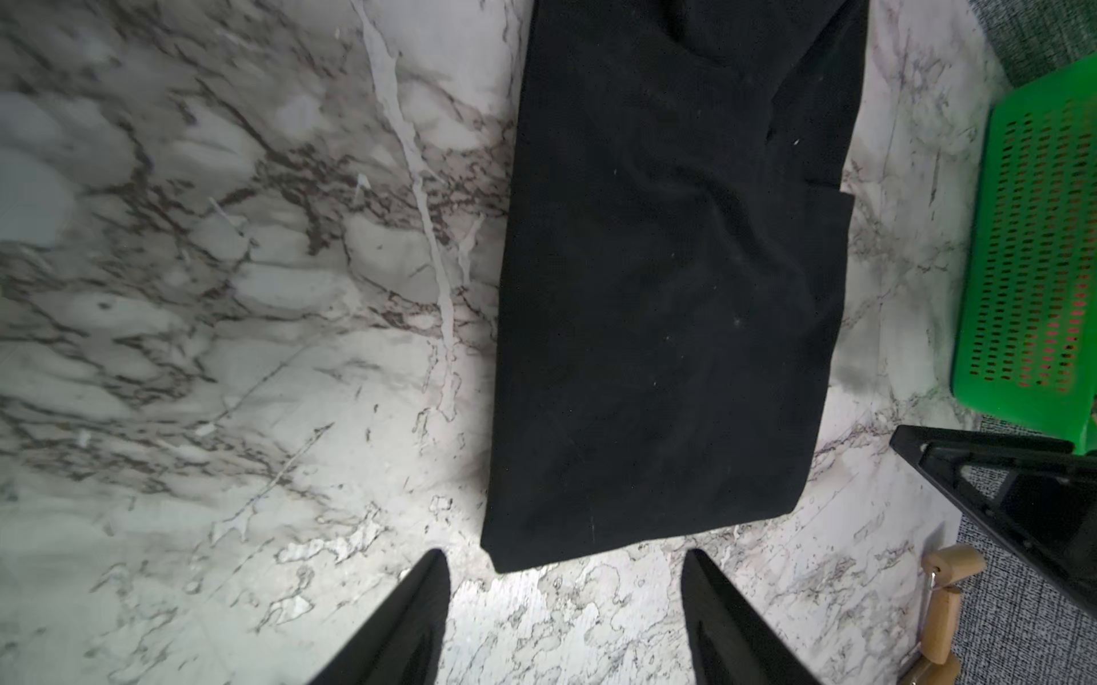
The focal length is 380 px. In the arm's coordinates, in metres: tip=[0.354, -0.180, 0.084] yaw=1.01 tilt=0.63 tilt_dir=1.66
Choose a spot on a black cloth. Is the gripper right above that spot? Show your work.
Black cloth: pixel (672, 286)
Going straight down, the gripper lands at: (469, 459)
Error right in the picture ≈ 0.095 m
Error up in the picture ≈ 0.068 m
Picture right, in the arm's axes = (cos(yaw), sin(yaw)) = (cos(1.01), sin(1.01)) = (0.532, 0.847)
Picture up, in the arm's axes = (-sin(yaw), cos(yaw)) = (-0.847, 0.532)
Move = error right × picture right + error up × picture up = 0.095 × (0.532, 0.847) + 0.068 × (-0.847, 0.532) = (-0.007, 0.117) m
New position = tip + move = (0.354, -0.180) + (-0.007, 0.117) = (0.347, -0.063) m
Length of the move = √((-0.007)² + 0.117²) = 0.117 m
Lined up (within 0.02 m)? 0.117 ≥ 0.02, so no
